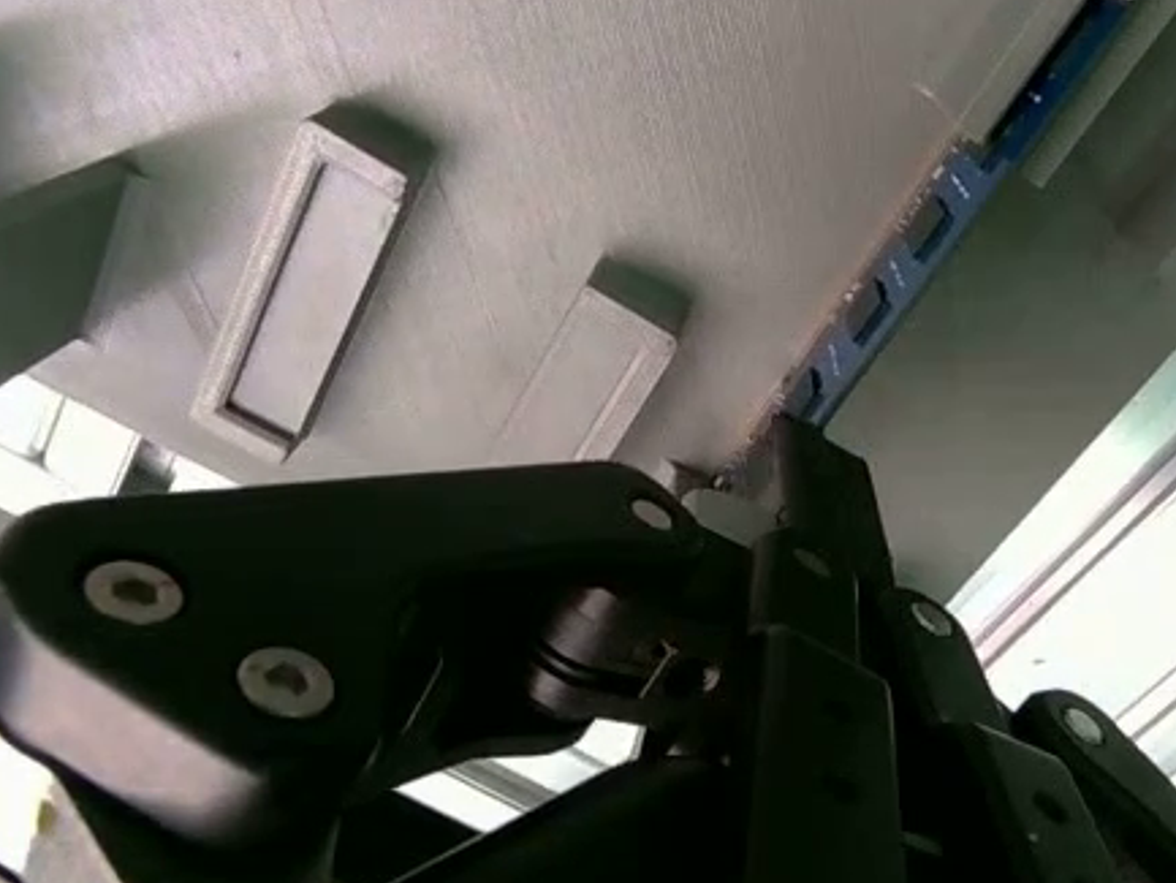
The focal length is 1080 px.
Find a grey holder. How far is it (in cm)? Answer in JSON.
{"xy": [354, 169], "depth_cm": 15.9}
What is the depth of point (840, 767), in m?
0.086
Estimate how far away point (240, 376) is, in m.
0.179
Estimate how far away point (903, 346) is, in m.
0.182
